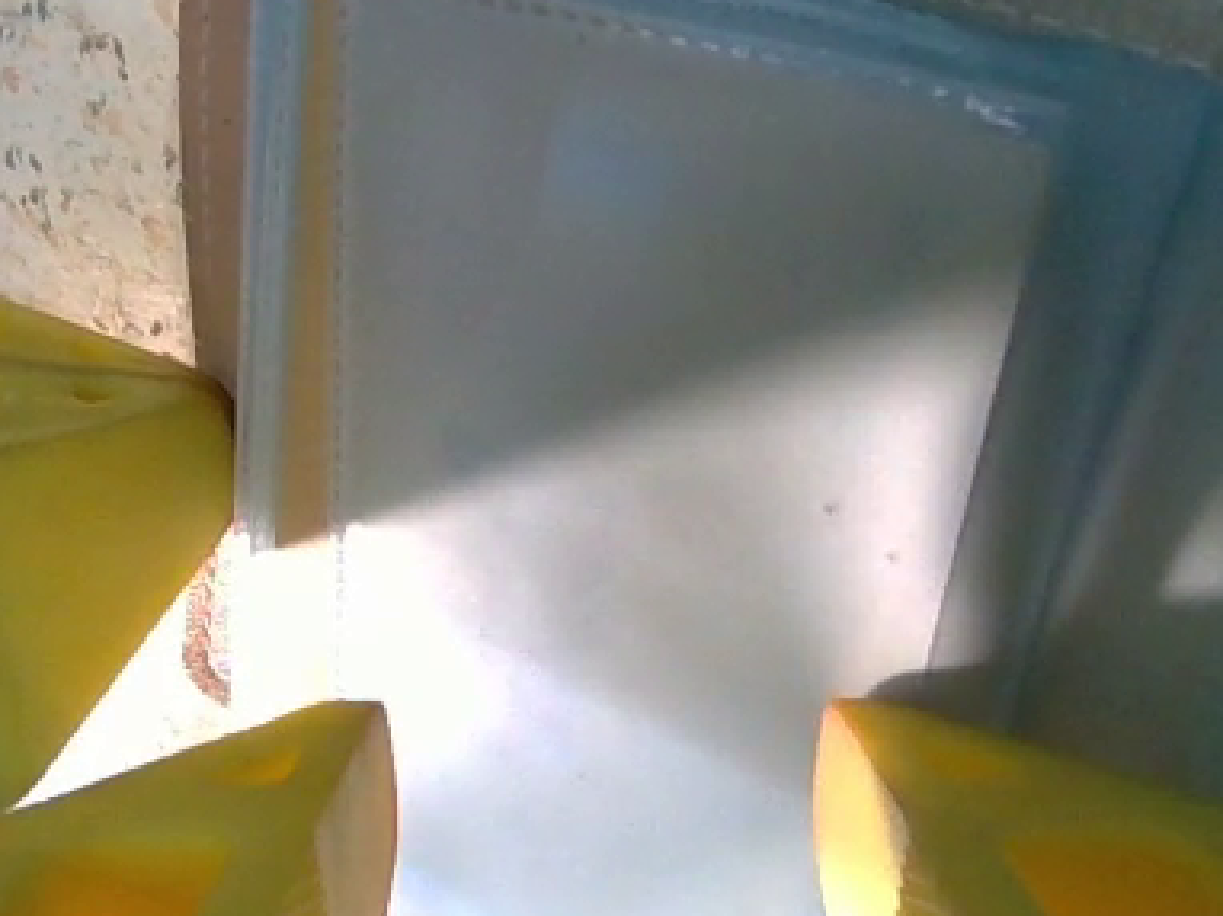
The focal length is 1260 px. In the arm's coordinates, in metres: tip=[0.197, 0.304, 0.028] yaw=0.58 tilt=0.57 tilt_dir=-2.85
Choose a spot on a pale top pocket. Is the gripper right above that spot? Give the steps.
Pale top pocket: pixel (648, 382)
Going straight down, the gripper lands at: (662, 704)
Error right in the image ≈ -0.001 m
Error up in the image ≈ 0.028 m
Image right, in the arm's axes = (cos(yaw), sin(yaw)) = (cos(0.58), sin(0.58)) = (0.836, 0.548)
Image up, in the arm's axes = (-sin(yaw), cos(yaw)) = (-0.548, 0.836)
Move = error right × image right + error up × image up = -0.001 × (0.836, 0.548) + 0.028 × (-0.548, 0.836) = (-0.016, 0.023) m
Goal = tip + move = (0.197, 0.304) + (-0.016, 0.023) = (0.181, 0.327) m
Length of the move = √((-0.016)² + 0.023²) = 0.028 m
Lined up (within 0.02 m)? 0.028 ≥ 0.02, so no
